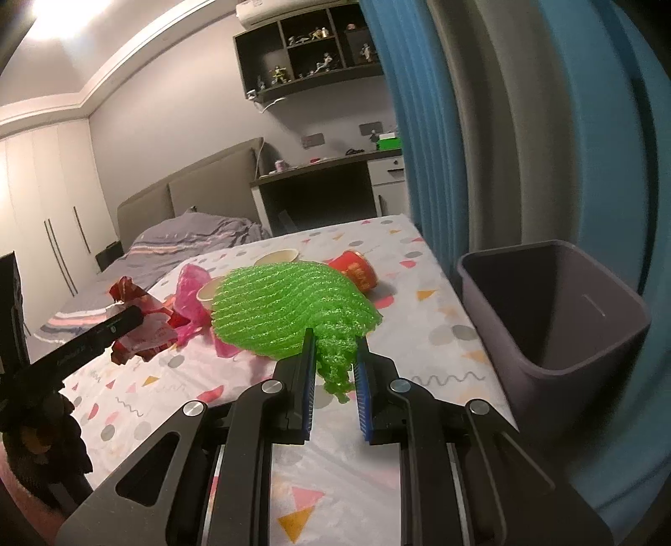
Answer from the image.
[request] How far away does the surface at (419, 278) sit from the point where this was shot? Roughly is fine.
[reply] 39 centimetres
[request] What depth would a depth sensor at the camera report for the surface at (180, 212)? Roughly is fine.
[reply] 189 centimetres
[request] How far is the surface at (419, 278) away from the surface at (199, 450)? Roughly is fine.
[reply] 38 centimetres
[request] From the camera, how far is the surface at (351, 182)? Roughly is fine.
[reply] 156 centimetres
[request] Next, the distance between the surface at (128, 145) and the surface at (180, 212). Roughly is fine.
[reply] 122 centimetres
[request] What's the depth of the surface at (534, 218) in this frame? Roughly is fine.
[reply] 34 centimetres
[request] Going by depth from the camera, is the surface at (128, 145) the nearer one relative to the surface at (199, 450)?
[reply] nope
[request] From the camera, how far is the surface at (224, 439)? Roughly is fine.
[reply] 6 centimetres
